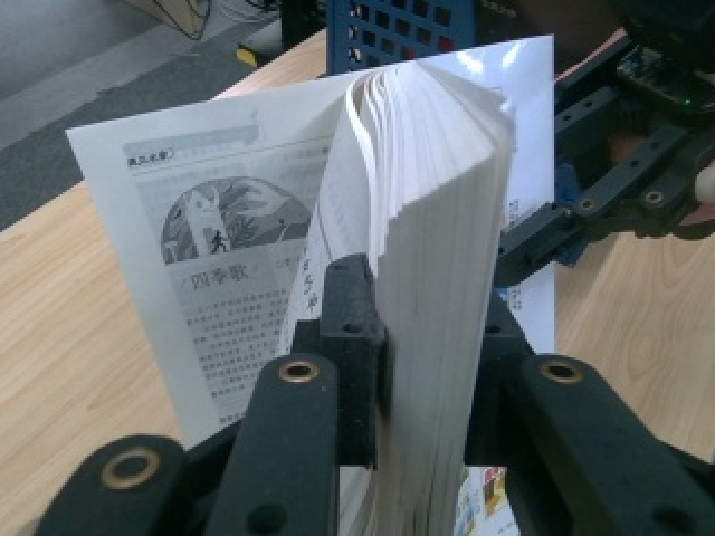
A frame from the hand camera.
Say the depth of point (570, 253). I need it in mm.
397 mm

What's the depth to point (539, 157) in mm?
187 mm

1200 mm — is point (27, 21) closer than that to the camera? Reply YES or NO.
NO

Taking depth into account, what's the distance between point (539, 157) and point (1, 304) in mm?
382 mm

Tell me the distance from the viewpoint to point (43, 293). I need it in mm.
362 mm

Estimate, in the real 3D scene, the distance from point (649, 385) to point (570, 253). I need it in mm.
113 mm

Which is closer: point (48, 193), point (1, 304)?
Point (1, 304)

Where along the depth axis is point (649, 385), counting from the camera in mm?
348 mm

